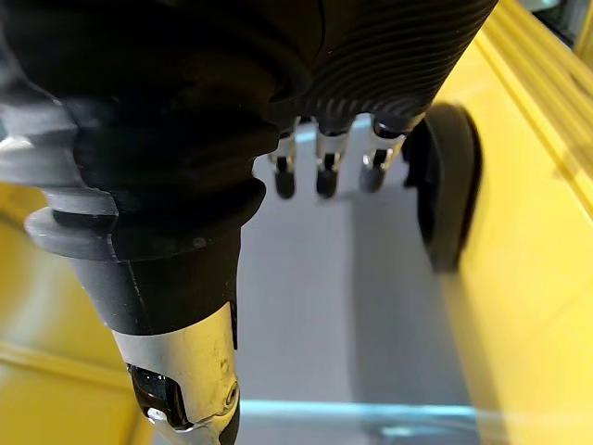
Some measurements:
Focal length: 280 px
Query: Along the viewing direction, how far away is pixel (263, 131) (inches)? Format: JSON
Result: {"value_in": 2.5}
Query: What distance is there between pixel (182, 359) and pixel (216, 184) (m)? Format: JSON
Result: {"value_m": 0.052}
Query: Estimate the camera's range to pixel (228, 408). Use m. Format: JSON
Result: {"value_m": 0.096}
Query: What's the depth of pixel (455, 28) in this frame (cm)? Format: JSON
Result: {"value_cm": 7.0}
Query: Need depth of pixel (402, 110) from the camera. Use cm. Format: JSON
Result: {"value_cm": 9.9}
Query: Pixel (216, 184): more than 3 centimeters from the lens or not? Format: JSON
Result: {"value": true}
